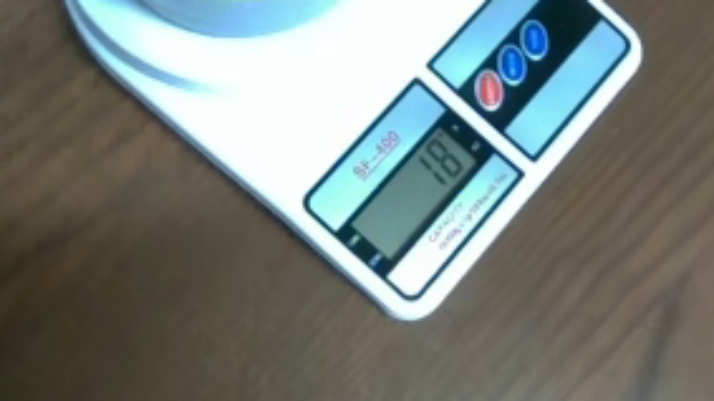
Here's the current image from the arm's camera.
From where the picture was taken, the spot at pixel (195, 288) is about 30.8 centimetres away.
Looking through the camera, the spot at pixel (235, 56) is about 29.8 centimetres away.
The depth of the spot at pixel (228, 124) is 30.6 centimetres.
